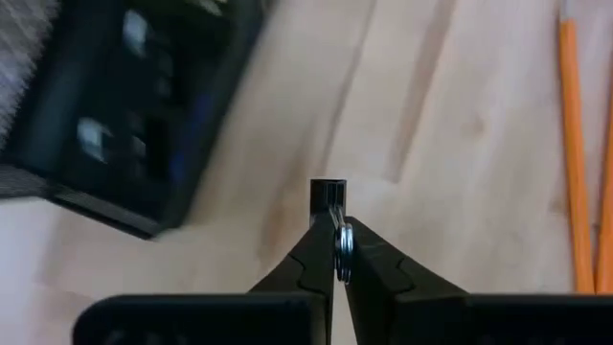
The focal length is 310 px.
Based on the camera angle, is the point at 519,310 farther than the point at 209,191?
No

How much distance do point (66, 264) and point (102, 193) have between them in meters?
0.047

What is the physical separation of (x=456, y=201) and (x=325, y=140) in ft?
0.277

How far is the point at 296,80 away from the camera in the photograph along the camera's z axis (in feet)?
0.578

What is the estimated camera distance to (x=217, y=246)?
176mm

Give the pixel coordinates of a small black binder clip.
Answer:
(328, 195)

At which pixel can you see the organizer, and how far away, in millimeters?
[116,106], 172 millimeters

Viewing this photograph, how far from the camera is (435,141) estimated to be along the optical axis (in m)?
0.179

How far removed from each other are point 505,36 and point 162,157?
8.25 inches

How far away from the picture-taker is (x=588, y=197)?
0.181 meters

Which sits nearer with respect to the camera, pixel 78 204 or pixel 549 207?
pixel 78 204

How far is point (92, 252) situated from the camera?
17.4 cm

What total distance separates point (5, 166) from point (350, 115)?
0.632 feet

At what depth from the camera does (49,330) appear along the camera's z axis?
6.88 inches

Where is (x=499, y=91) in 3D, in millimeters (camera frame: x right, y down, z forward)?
(112, -49, 180)

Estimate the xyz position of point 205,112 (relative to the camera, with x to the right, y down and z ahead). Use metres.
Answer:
(-0.055, -0.034, 0.165)

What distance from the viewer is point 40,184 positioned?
164 mm

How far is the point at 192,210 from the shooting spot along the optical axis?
0.175 meters
